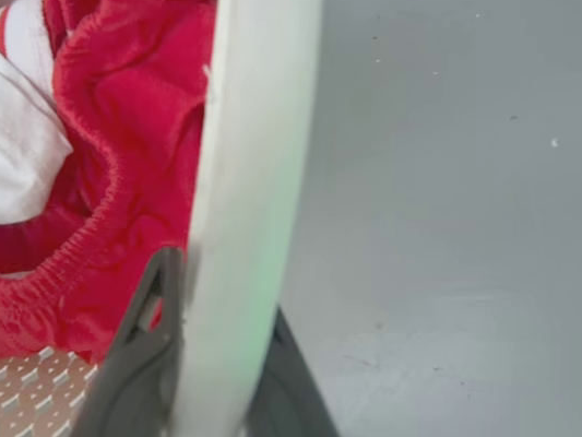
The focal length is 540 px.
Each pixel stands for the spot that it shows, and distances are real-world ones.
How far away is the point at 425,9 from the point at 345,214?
0.119 metres

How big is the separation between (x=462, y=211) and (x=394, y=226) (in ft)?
0.125

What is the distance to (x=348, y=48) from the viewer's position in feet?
1.015

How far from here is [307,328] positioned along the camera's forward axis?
14.11 inches

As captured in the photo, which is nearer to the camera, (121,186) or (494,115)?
(121,186)

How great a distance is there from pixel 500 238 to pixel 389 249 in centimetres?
6.2

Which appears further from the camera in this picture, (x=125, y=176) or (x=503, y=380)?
(x=503, y=380)

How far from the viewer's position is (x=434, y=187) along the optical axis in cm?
33.1

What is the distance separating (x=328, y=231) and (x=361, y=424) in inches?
5.52

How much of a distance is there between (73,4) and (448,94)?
0.733 feet

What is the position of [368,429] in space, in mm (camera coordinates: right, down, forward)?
(51, 144, 379)

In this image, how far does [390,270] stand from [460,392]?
0.319 feet

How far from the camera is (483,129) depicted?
12.64 inches

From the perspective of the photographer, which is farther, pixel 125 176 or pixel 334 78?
pixel 334 78

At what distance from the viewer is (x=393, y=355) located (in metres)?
0.363

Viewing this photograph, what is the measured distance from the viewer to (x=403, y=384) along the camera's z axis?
14.49 inches

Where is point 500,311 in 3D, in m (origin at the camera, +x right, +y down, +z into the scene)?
(0.125, 0.057, 0.353)

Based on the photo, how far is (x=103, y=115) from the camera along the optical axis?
5.97 inches

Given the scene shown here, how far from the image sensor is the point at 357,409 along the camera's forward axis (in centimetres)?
37.4

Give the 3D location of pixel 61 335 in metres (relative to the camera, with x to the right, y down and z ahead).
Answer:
(-0.075, 0.039, 0.167)

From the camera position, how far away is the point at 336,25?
30.6 centimetres
